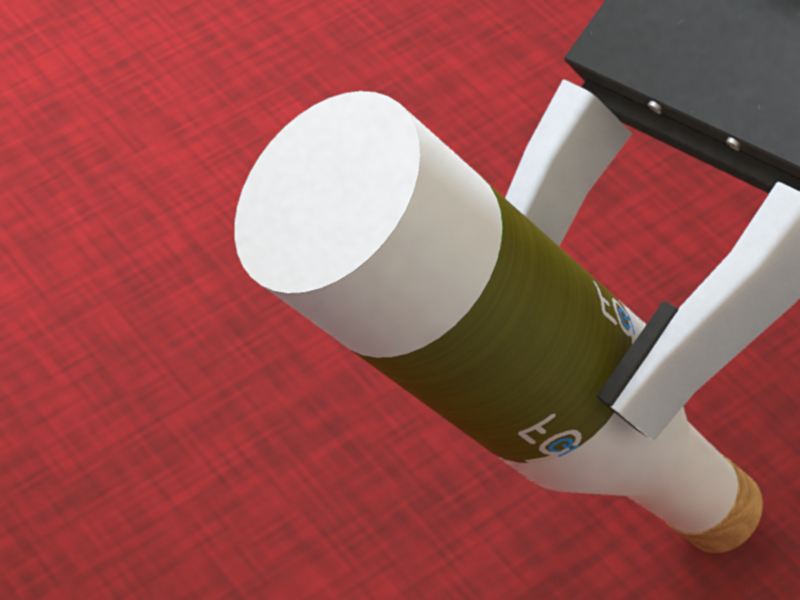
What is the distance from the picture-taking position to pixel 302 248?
54.9 cm

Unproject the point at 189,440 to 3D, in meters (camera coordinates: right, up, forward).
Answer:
(-0.076, -0.051, 0.758)

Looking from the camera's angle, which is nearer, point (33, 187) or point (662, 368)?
point (662, 368)

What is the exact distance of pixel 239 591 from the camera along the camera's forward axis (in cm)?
71.6

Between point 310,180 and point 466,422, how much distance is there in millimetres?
91

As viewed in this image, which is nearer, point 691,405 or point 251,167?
point 691,405

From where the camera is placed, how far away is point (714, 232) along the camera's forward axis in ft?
2.67

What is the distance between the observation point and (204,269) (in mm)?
811

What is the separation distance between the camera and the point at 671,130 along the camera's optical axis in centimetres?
64.3

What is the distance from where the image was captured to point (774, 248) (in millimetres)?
592

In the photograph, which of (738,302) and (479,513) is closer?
(738,302)

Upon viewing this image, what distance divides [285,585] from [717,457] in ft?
0.50

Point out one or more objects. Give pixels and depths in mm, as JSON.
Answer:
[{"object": "bottle", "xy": [470, 311], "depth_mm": 561}]

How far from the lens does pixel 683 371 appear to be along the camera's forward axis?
1.984 feet

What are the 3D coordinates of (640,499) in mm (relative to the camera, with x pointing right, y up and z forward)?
(77, -64, 675)

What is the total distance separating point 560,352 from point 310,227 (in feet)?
0.28

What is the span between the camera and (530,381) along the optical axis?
588 mm

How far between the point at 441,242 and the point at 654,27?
0.478 ft
